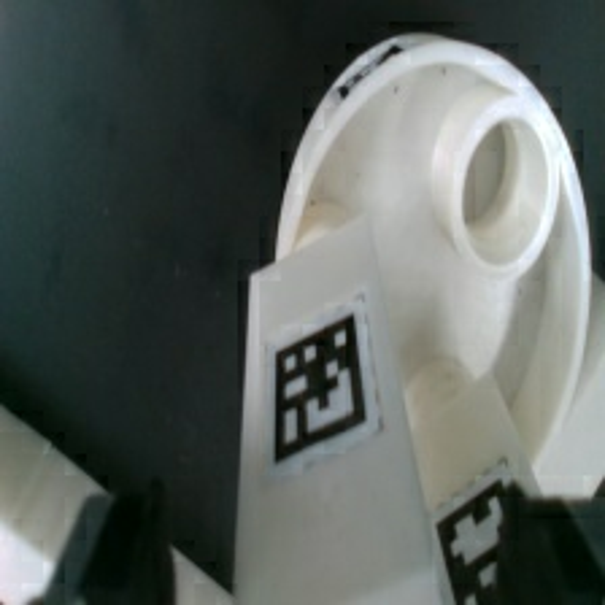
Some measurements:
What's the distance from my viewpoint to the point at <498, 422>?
Its depth is about 13.5cm.
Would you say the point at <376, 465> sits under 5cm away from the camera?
No.
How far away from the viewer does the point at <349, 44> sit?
Somewhere near 14.7cm.
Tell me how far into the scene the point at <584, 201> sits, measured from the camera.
Roughly 15.9cm.
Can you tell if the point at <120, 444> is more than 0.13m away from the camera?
Yes.
